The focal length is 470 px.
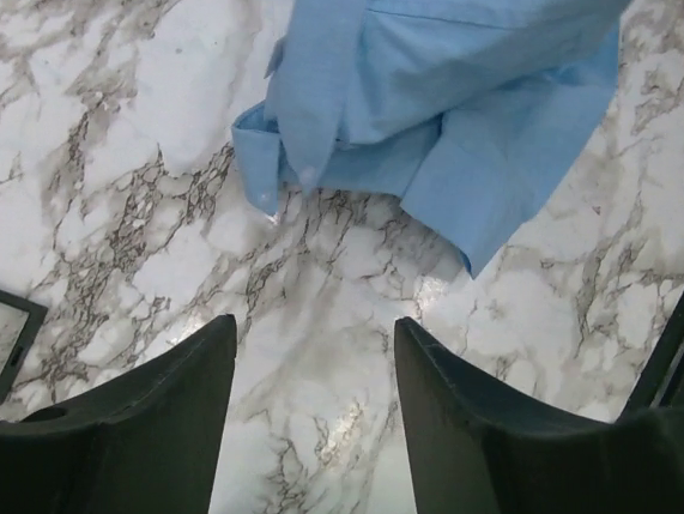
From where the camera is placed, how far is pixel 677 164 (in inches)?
16.79

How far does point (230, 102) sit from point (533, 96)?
0.748ft

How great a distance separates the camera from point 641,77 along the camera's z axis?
0.428 metres

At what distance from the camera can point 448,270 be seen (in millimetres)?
368

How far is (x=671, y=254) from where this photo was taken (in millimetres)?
415

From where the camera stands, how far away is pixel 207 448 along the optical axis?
0.116m

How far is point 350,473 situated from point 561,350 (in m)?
0.196

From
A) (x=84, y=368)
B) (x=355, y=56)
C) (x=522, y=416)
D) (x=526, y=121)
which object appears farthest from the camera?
(x=526, y=121)

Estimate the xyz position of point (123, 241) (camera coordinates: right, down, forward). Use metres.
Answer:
(-0.150, -0.011, 0.320)

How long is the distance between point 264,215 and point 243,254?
0.032 metres

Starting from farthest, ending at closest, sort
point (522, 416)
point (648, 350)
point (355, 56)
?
point (648, 350) → point (355, 56) → point (522, 416)

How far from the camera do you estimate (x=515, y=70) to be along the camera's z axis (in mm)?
278

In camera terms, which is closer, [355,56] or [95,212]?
[355,56]

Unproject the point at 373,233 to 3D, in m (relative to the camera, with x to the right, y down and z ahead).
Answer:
(0.023, -0.018, 0.358)

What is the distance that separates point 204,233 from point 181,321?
0.064 m

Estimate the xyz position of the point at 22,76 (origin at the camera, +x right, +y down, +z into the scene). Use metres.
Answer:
(-0.219, -0.124, 0.317)

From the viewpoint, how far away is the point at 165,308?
0.321 meters

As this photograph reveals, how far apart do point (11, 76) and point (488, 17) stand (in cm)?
30.9

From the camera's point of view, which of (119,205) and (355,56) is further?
(119,205)

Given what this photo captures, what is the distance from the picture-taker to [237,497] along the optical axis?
318 millimetres

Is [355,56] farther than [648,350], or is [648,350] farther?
[648,350]

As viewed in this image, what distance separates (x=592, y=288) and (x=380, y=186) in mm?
215

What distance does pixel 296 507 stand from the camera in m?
0.325
